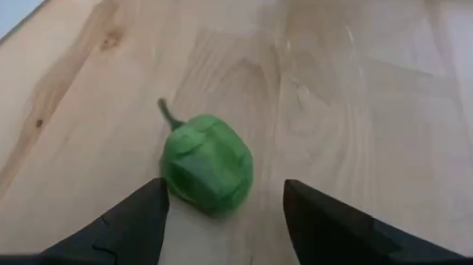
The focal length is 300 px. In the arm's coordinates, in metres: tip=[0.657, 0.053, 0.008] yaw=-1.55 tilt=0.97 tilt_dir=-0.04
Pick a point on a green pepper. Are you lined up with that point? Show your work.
Green pepper: at (207, 162)
Where the gripper would land if lowered straight down: (226, 193)
Error right in the image ≈ -0.008 m
Error up in the image ≈ 0.008 m
Image right, in the arm's axes = (cos(yaw), sin(yaw)) = (cos(-1.55), sin(-1.55)) = (0.021, -1.000)
Image up, in the arm's axes = (-sin(yaw), cos(yaw)) = (1.000, 0.021)
Move = error right × image right + error up × image up = -0.008 × (0.021, -1.000) + 0.008 × (1.000, 0.021) = (0.008, 0.008) m
Goal = tip + move = (0.657, 0.053) + (0.008, 0.008) = (0.665, 0.061) m
Length of the move = √(0.008² + 0.008²) = 0.011 m
Lined up (within 0.02 m)? 0.011 < 0.02, so yes
